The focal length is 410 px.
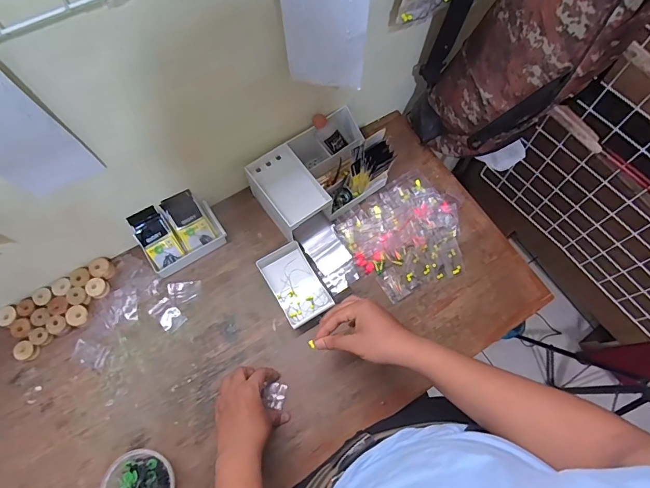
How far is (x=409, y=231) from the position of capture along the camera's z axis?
0.764 m

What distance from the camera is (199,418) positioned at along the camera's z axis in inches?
26.10

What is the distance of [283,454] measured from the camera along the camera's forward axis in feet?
2.112

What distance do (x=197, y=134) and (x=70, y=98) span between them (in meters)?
0.205

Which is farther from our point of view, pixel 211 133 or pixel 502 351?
pixel 502 351

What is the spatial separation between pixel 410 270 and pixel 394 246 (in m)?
0.053

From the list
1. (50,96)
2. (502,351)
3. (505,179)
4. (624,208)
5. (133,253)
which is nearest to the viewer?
(50,96)

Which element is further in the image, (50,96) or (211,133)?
(211,133)

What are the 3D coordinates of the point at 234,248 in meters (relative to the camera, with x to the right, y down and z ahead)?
(-0.168, 0.008, 0.759)

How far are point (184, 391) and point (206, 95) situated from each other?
0.474m

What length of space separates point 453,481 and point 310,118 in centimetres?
59.9

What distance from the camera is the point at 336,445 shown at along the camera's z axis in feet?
2.130

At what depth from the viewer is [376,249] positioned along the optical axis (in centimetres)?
75.7

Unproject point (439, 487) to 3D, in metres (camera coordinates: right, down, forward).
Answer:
(0.092, 0.195, 0.327)

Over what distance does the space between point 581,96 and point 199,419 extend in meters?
0.899

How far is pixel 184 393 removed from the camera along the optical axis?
67.6 centimetres

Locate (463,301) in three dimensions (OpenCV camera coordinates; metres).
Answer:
(0.253, 0.105, 0.743)

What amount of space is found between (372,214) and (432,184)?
5.63 inches

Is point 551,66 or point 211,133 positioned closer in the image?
point 551,66

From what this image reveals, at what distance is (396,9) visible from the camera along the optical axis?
595mm

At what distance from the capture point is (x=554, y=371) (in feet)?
4.453

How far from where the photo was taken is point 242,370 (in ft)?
2.133

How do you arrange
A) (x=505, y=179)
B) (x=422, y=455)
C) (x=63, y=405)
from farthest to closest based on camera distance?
(x=505, y=179), (x=63, y=405), (x=422, y=455)
